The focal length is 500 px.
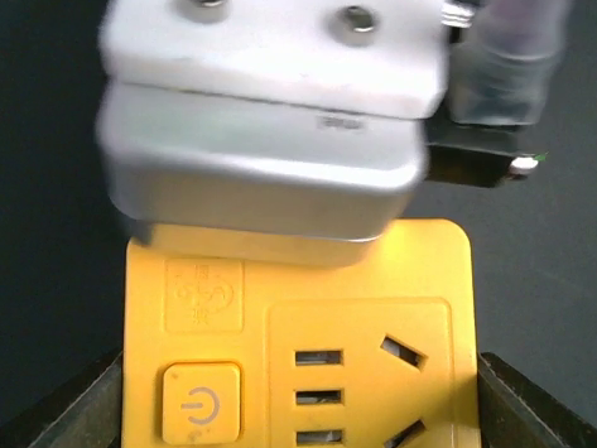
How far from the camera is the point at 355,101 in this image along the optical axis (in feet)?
0.201

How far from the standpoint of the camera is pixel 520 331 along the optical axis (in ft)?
0.708

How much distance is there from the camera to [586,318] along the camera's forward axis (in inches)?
8.75

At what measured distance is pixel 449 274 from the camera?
0.294 ft

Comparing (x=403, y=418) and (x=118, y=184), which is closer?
(x=118, y=184)

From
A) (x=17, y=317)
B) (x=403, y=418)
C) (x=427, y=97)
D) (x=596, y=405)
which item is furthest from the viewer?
(x=596, y=405)

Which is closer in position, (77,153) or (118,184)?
(118,184)

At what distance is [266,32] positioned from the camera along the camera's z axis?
0.062m

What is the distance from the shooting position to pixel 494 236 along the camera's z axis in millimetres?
222

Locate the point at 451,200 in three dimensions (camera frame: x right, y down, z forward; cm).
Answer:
(6.8, -1.1, 22.1)

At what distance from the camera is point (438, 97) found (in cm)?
6.2

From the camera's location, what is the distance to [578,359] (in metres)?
0.219

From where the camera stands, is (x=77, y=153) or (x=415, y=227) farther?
(x=77, y=153)

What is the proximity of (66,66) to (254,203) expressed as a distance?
17.5cm

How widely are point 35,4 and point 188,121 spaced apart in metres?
0.191

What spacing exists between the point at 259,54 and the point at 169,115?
13 mm

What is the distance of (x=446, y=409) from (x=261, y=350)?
34 millimetres

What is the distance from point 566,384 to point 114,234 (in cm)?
20.1

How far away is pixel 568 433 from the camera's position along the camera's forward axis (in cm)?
6.7

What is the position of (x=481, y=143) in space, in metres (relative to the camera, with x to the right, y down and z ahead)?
(0.024, -0.011, 0.066)

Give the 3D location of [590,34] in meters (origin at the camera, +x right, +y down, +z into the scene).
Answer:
(0.152, -0.099, 0.251)

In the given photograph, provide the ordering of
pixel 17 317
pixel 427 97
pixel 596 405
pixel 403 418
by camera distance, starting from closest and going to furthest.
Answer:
pixel 427 97
pixel 403 418
pixel 17 317
pixel 596 405

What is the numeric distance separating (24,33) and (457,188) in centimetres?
19.6
